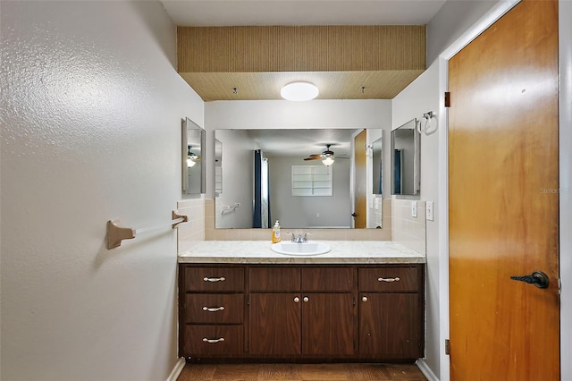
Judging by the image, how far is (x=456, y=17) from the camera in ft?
5.28

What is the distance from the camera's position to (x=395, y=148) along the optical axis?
2.48 m

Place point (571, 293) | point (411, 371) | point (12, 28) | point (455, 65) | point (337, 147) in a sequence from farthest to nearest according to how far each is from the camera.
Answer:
point (337, 147), point (411, 371), point (455, 65), point (571, 293), point (12, 28)

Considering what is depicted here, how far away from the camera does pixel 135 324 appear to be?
142cm

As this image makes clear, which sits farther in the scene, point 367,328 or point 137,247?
point 367,328

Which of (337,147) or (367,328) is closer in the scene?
(367,328)

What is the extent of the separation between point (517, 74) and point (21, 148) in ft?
5.83

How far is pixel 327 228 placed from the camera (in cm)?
263

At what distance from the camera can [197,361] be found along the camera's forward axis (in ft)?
6.88

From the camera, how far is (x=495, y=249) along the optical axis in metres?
1.32

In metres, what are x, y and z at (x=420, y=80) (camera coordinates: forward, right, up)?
(2.04, 0.95, 0.78)

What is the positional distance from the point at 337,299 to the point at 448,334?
0.68 meters

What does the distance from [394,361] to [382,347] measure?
202 mm

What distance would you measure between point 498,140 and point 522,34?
43 cm

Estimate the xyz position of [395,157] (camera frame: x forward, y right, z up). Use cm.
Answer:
(246, 93, 28)

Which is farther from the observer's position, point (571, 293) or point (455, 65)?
point (455, 65)

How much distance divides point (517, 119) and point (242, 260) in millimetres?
1689

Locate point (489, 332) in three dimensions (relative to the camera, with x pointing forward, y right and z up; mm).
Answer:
(1377, 969, -675)

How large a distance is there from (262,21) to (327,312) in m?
2.03

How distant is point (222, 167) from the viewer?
264cm

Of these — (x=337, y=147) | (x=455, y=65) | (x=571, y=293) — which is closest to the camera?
(x=571, y=293)

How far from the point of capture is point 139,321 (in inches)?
57.8

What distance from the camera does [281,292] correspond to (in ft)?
6.61
